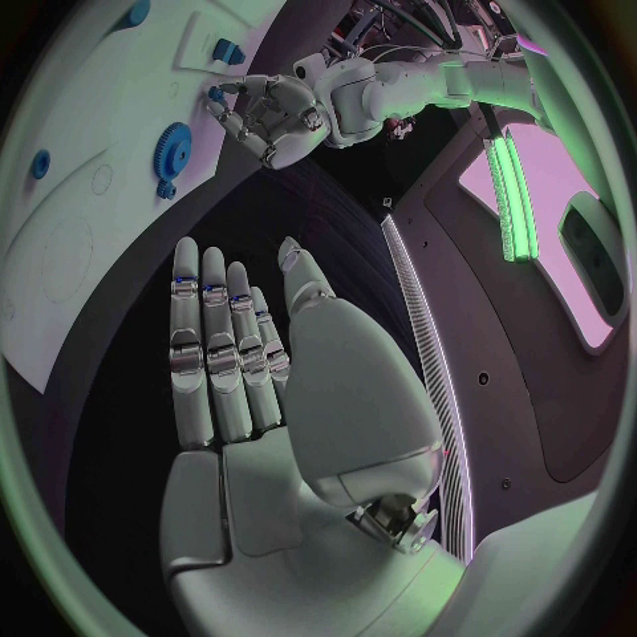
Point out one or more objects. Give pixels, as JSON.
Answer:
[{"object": "open palm", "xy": [246, 400]}]

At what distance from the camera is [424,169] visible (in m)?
2.265

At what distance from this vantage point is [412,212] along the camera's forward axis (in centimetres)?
233.1

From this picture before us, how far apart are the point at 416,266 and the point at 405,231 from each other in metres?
0.598

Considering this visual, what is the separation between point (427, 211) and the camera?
2.064m

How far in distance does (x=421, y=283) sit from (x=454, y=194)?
1.139 metres

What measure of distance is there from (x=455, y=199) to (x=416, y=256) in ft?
2.821

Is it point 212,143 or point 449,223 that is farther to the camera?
point 449,223

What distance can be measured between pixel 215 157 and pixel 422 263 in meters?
2.367

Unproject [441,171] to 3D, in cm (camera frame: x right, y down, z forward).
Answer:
(194.5, -179.2, 194.5)

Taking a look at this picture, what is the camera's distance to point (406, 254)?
2247mm

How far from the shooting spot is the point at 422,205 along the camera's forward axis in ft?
7.123

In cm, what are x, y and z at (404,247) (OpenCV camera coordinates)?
(131.7, -82.7, 232.5)

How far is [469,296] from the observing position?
136.8 cm

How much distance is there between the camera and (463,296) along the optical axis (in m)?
1.419

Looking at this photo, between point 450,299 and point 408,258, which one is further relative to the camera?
point 408,258

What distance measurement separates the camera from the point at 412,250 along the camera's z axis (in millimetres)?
2197

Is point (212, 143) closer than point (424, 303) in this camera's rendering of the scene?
Yes
